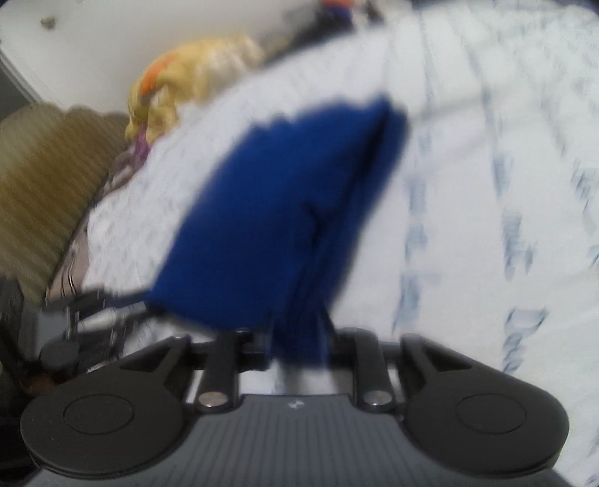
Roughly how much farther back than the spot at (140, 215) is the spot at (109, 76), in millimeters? approximately 1150 mm
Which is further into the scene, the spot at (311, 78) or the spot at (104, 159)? the spot at (104, 159)
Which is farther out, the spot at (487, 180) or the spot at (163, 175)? the spot at (163, 175)
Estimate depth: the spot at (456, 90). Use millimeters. approximately 226 mm
